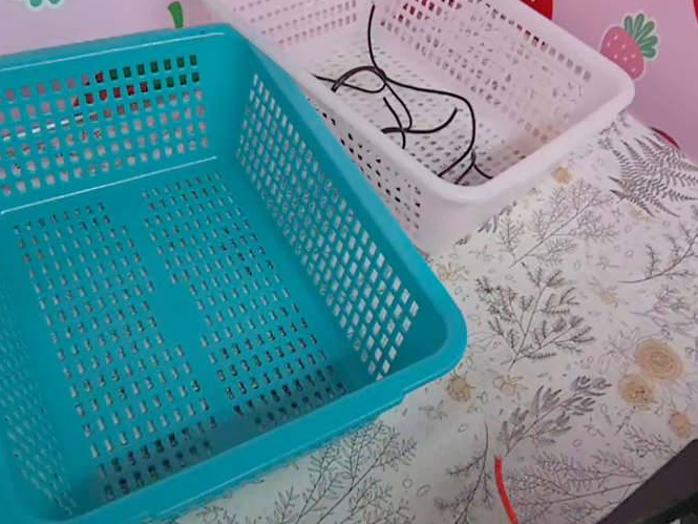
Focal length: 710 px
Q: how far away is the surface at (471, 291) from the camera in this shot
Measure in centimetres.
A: 57.9 centimetres
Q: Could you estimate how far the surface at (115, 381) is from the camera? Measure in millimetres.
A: 490 millimetres
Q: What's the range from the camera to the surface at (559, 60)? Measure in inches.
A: 26.0 inches
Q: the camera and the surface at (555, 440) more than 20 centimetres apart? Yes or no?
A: yes
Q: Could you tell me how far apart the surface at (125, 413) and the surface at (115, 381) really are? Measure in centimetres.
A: 2.4 centimetres
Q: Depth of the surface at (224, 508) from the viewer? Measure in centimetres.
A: 44.5 centimetres
